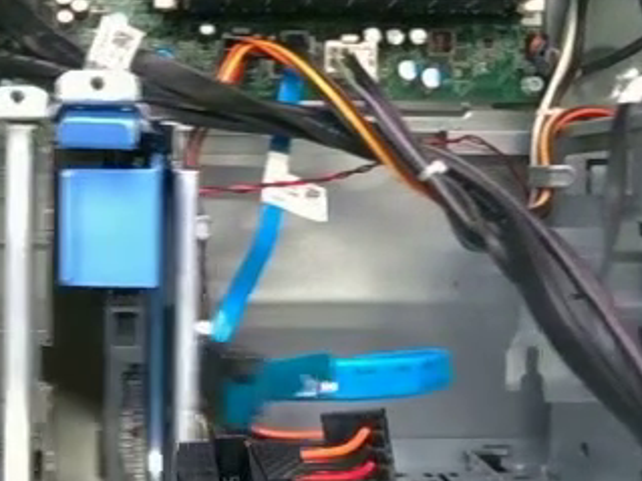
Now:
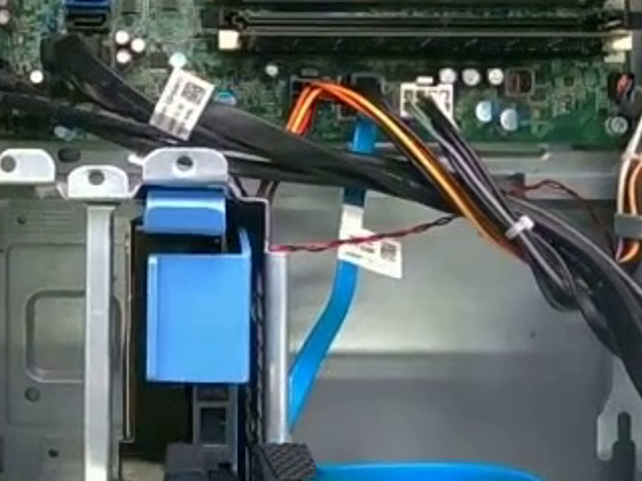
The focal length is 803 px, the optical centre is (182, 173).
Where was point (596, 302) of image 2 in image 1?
[500, 239]
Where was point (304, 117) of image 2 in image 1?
[234, 70]
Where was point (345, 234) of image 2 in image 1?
[269, 177]
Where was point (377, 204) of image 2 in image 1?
[302, 152]
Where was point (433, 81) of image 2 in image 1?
[358, 39]
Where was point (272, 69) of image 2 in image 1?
[207, 28]
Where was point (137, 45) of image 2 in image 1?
[79, 5]
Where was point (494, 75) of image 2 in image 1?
[416, 35]
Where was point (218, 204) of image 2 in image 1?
[129, 121]
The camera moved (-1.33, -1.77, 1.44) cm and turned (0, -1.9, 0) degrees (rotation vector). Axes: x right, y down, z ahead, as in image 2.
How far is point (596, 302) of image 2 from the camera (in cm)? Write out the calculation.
Match in image 1: (500, 239)
Lens distortion: small
Without the rotation = (500, 239) rotated by (0, 1.9, 0) degrees = (531, 240)
Disparity in x = 531 - 596 = -65 px
Pixels from centre = 531 - 182 = 349 px
Depth = (focal length * move right - pixels from centre * move ahead) / disparity = (803 * (-1.33) - 349 * 1.44) / (-65) = (-1067.99 - 502.56) / (-65) = -1570.55 / (-65) = 24.2 cm
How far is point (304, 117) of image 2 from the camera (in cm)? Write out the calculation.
Match in image 1: (234, 70)
Lens distortion: small
Without the rotation = (234, 70) rotated by (0, 1.9, 0) degrees = (261, 70)
Disparity in y = 70 - 117 = -47 px
Pixels from centre = 70 - 173 = -103 px
Depth = (focal length * move down - pixels from centre * move ahead) / disparity = (803 * (-1.77) - (-103) * 1.44) / (-47) = (-1421.31 - (-148.32)) / (-47) = -1272.99 / (-47) = 27.1 cm
